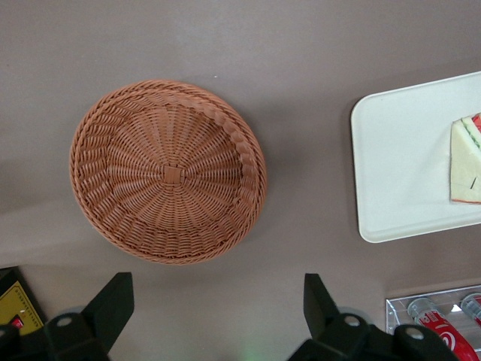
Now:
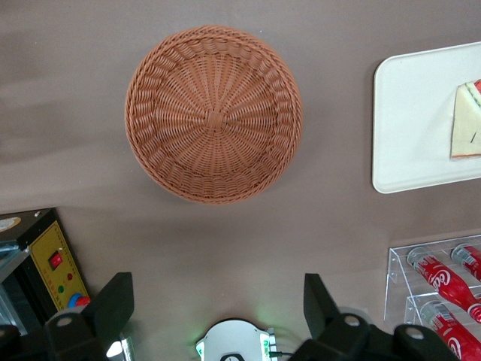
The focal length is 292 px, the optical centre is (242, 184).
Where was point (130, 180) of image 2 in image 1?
[92, 236]
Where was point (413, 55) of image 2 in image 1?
[395, 91]
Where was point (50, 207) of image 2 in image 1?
[13, 267]
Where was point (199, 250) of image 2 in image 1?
[173, 305]
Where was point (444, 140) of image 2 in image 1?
[441, 181]
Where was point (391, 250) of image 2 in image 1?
[387, 301]
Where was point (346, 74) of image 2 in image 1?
[318, 117]
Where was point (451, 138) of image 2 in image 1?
[449, 179]
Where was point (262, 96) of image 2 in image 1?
[222, 147]
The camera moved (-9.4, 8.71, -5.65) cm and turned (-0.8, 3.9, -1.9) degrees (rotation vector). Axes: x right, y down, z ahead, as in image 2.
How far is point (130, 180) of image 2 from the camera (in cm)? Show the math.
Match in image 1: (92, 236)
Lens distortion: small
Corrected for the turn = (92, 236) rotated by (0.8, -3.9, 1.9) degrees = (65, 228)
Disparity in x = 65 - 130 = -65 px
Pixels from centre = 65 - 242 = -177 px
Depth = (focal length * move right - pixels from centre * move ahead) / disparity = (292 * (-9.4) - (-177) * (-5.65)) / (-65) = (-2744.8 - 1000.05) / (-65) = -3744.85 / (-65) = 57.6 cm
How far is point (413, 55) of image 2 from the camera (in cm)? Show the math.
Match in image 1: (395, 91)
Lens distortion: small
Corrected for the turn = (395, 91) rotated by (0.8, -3.9, 1.9) degrees = (374, 94)
Disparity in x = 374 - 413 = -39 px
Pixels from centre = 374 - 242 = 132 px
Depth = (focal length * move right - pixels from centre * move ahead) / disparity = (292 * (-9.4) - 132 * (-5.65)) / (-39) = (-2744.8 - (-745.8)) / (-39) = -1999 / (-39) = 51.3 cm
